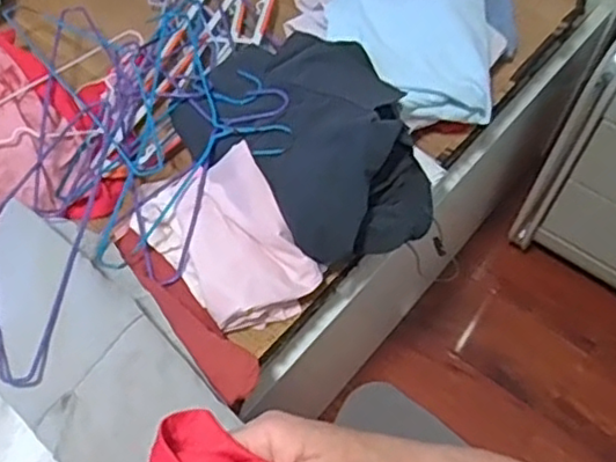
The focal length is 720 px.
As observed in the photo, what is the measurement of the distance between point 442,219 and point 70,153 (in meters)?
0.71

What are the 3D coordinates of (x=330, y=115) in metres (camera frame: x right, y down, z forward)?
(0.022, -0.129, 0.837)

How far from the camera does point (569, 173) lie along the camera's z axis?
1.19m

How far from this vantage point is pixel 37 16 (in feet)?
3.51

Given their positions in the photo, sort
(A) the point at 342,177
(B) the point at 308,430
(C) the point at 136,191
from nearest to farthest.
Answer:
(B) the point at 308,430 < (A) the point at 342,177 < (C) the point at 136,191

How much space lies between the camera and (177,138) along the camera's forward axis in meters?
0.91

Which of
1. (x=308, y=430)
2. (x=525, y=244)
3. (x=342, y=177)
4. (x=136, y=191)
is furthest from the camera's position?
(x=525, y=244)

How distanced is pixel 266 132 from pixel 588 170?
558 mm

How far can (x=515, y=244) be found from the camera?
1.38 meters

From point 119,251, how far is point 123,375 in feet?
0.65

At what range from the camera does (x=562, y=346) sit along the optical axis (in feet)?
4.27

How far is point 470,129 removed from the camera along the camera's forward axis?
97.6 cm

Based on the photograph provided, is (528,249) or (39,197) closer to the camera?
(39,197)

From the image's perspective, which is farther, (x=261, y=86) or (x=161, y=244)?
(x=261, y=86)

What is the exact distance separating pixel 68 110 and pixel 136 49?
0.14 meters

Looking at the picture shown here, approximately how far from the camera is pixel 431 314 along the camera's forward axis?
1.27 metres

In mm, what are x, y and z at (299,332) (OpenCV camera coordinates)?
(-13, 121, 853)

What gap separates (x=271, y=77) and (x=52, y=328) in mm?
452

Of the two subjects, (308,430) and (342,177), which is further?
(342,177)

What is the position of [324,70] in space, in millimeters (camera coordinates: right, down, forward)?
(16, -195, 911)

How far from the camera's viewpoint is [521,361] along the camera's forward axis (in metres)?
1.27

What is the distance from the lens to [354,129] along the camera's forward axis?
0.80m

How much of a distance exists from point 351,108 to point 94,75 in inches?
16.41
